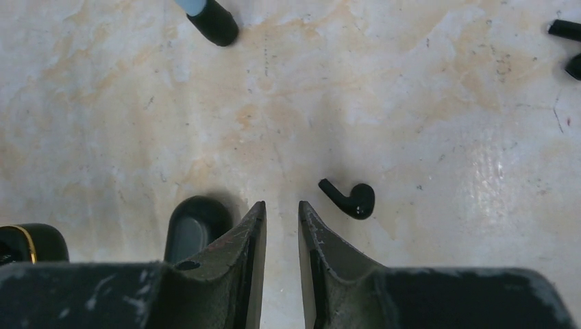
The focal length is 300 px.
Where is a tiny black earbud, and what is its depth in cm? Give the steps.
Location: (357, 205)
Opposite edges: (328, 197), (374, 203)
Apparent span = sqrt((374 - 328)^2 + (203 - 197)^2) = 46 px
Actual span ≈ 2.4 cm
Depth = focal length * actual span / apparent span = 300 * 2.4 / 46 = 15.7 cm
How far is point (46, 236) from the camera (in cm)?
14.6
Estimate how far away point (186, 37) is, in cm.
18.9
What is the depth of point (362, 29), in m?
0.156
